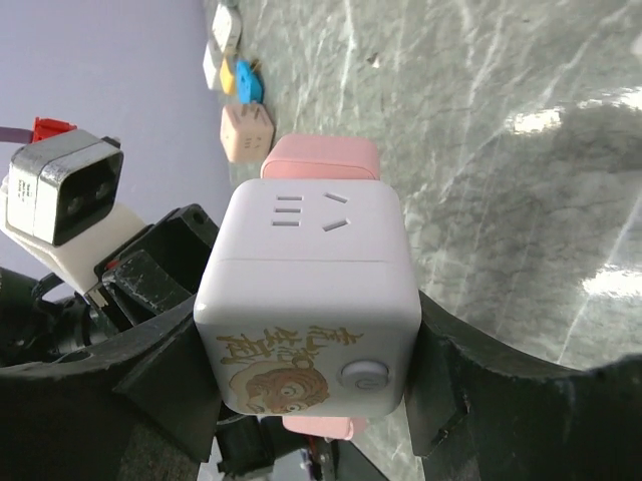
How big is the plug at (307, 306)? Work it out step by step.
True size ≈ 7.4 cm
Edge pixels: (307, 179), (307, 416)
Size in pixels = 416 - 179 = 237 px
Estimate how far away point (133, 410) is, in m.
0.073
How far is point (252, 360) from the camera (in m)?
0.104
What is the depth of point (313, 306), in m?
0.094
